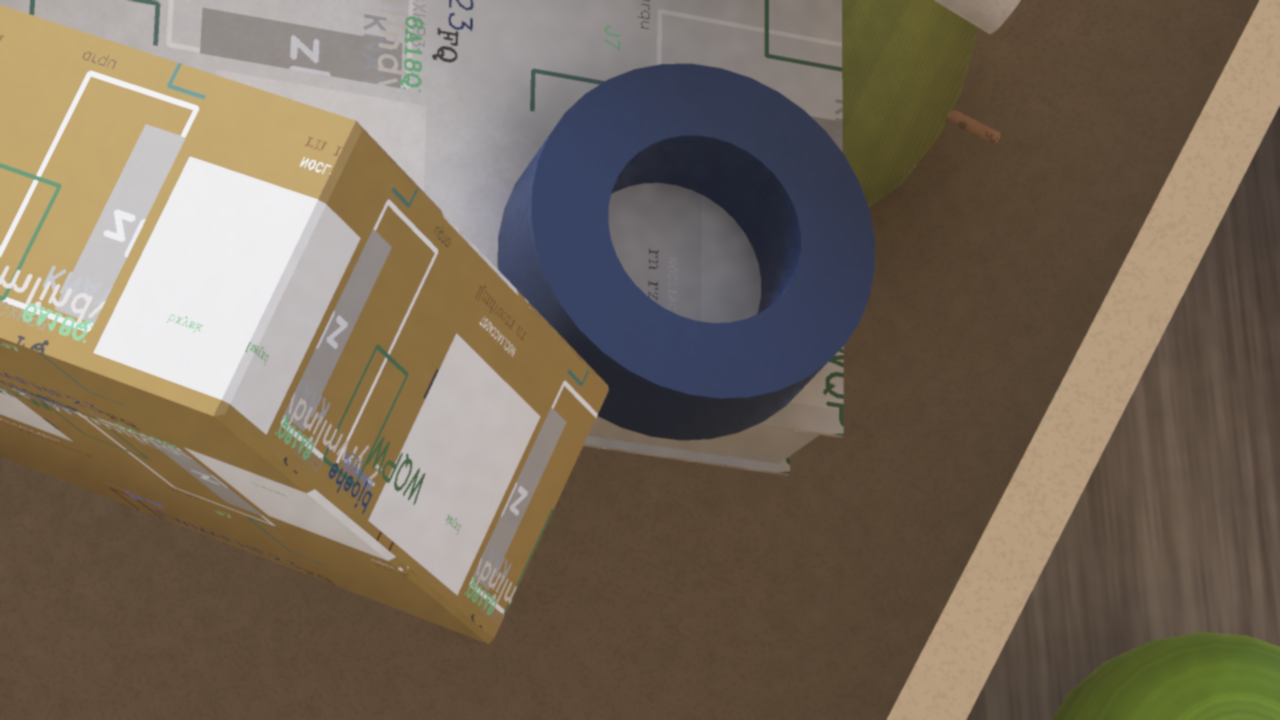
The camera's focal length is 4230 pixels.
The spot at [236, 618] lies at roughly 761 millimeters from the camera.
Measured point to point, the spot at [441, 591] and the spot at [1149, 89] are 316 millimeters apart.
In the real scene, the spot at [791, 682] and the spot at [1014, 505] are separated by 221 millimeters, point to point.
